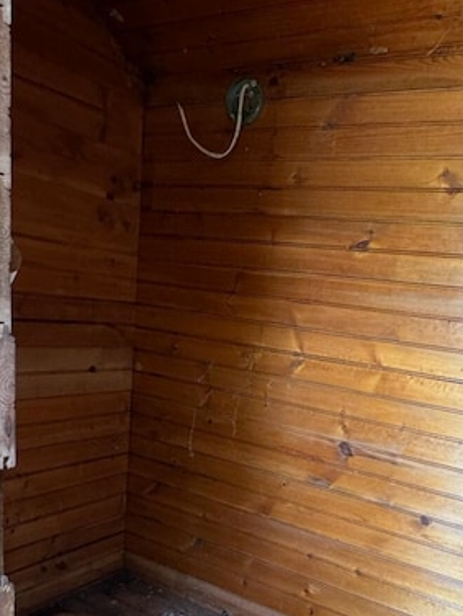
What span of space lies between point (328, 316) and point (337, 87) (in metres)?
0.61

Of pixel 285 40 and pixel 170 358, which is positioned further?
pixel 170 358

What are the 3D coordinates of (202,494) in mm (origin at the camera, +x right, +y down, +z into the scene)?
(-99, 652, 1950)

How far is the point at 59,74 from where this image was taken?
194 centimetres

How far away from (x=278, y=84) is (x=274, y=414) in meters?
0.95

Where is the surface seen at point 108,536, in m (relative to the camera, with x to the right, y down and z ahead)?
(-0.45, 0.85, 2.09)

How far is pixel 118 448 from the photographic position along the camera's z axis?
2.14 meters

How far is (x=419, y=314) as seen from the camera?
4.93 ft

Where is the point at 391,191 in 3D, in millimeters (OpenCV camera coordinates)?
(434, -290, 1591)

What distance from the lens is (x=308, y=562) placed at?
165cm

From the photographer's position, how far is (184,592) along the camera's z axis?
1.95 metres

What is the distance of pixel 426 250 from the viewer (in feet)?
4.95

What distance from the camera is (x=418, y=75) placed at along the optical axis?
157 centimetres

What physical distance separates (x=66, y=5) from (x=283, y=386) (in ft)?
4.00

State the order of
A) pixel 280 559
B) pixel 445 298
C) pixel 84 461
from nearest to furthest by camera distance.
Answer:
1. pixel 445 298
2. pixel 280 559
3. pixel 84 461

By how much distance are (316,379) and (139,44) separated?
1166 millimetres

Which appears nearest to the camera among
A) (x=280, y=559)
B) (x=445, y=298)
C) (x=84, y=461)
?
(x=445, y=298)

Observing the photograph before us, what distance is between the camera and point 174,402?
2.06 meters

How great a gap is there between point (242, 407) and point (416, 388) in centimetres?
60

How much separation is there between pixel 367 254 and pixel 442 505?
0.72m

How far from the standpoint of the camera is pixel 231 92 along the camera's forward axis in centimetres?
196

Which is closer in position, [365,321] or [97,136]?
[365,321]
